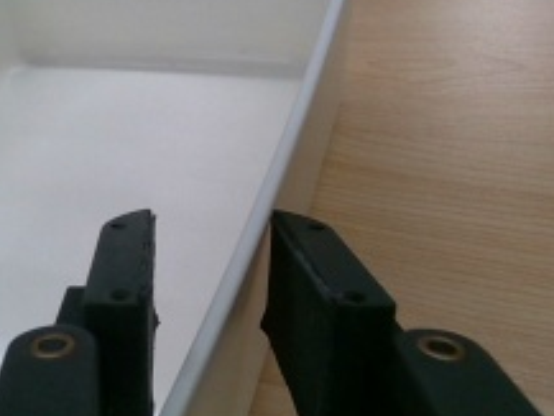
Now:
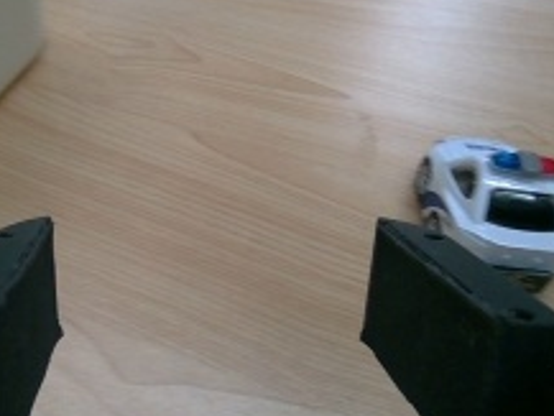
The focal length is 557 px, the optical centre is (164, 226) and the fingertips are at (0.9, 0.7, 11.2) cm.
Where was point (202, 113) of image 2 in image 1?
out of view
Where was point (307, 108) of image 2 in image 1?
out of view
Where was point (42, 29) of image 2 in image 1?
[343, 70]
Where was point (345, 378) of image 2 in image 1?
out of view
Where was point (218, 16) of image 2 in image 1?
[510, 16]
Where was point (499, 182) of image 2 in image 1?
out of view
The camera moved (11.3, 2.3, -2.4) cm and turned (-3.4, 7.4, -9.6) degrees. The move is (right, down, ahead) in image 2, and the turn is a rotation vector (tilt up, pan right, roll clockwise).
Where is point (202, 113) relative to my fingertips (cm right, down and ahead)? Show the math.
In image 1: out of view, so can't triangulate
Estimated depth ≈ 24.5 cm
Right of the camera = (x - centre x) × depth / focal length = (202 - 164) × 24.5 / 557 = 1.7 cm
Down from the camera = (y - centre y) × depth / focal length = (113 - 226) × 24.5 / 557 = -5.0 cm
From the fingertips = (right, down, depth) - fingertips = (1.7, -5.0, 24.5) - (0.9, 0.7, 11.2) = (0.8, -5.7, 13.3) cm
Between the fingers? no
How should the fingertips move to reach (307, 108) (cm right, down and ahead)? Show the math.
In image 1: out of view, so can't triangulate
Estimated depth ≈ 24.6 cm
Right of the camera = (x - centre x) × depth / focal length = (307 - 164) × 24.6 / 557 = 6.3 cm
Down from the camera = (y - centre y) × depth / focal length = (108 - 226) × 24.6 / 557 = -5.2 cm
From the fingertips = (right, down, depth) - fingertips = (6.3, -5.2, 24.6) - (0.9, 0.7, 11.2) = (5.4, -5.9, 13.4) cm
Between the fingers? no
